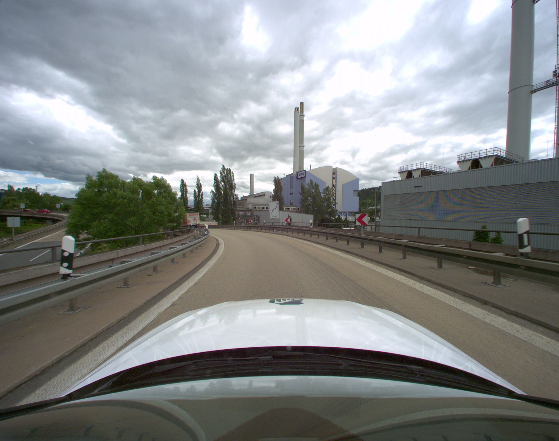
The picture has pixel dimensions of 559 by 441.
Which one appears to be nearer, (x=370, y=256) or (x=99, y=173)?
(x=370, y=256)

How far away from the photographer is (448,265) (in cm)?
569

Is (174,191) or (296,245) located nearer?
(296,245)

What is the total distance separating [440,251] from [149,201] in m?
17.8

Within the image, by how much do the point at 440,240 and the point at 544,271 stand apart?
3480mm

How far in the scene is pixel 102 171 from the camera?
1557 cm

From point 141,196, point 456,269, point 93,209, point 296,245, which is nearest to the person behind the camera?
point 456,269

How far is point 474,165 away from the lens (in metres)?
32.9

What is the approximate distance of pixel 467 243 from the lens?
566 cm

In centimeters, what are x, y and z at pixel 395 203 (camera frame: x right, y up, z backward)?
(2251, 321, -4201)

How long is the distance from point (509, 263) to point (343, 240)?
9.00 m

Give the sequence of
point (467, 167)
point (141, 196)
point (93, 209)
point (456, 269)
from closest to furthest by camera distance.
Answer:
point (456, 269) → point (93, 209) → point (141, 196) → point (467, 167)

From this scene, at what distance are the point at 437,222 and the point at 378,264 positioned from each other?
36.8 meters

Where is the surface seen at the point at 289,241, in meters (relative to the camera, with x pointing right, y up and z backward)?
(0.42, -1.49, -14.50)

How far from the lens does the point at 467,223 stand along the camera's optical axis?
3163 centimetres

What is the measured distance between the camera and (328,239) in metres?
13.7

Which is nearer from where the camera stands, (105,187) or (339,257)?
(339,257)

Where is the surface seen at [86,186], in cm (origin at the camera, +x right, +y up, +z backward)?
(-1471, 244, -1562)

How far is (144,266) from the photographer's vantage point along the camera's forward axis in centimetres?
498

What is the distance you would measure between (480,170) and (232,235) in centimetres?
3593

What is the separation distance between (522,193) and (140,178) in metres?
43.8

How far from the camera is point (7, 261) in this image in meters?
23.4

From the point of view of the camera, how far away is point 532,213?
25860mm
